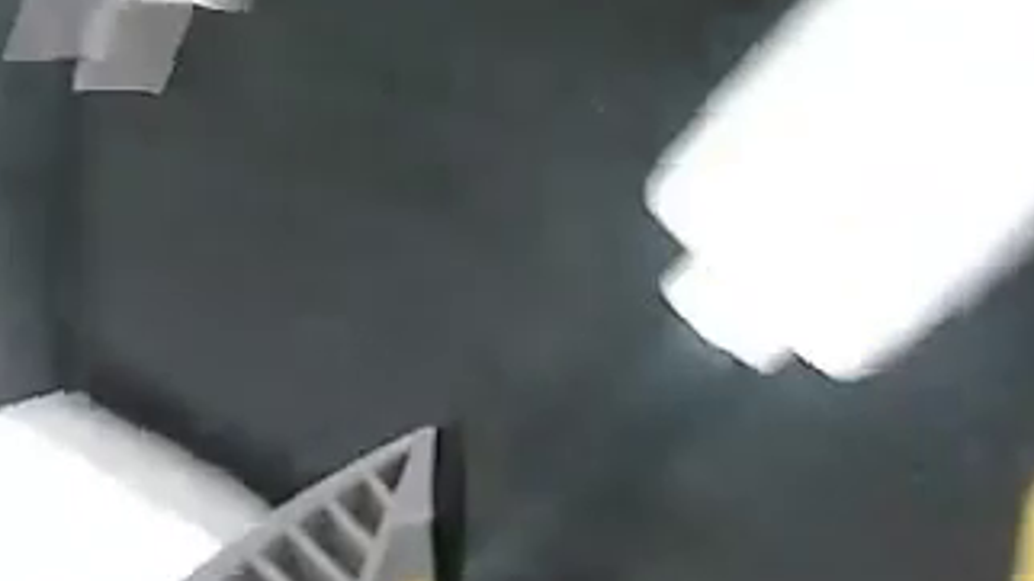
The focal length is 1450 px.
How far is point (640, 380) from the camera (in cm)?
18.8
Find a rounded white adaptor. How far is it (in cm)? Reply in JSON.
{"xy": [926, 126], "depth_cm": 15.9}
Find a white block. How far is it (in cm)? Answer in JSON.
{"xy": [56, 524], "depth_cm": 20.7}
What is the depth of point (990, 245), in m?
0.163
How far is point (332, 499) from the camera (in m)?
0.116
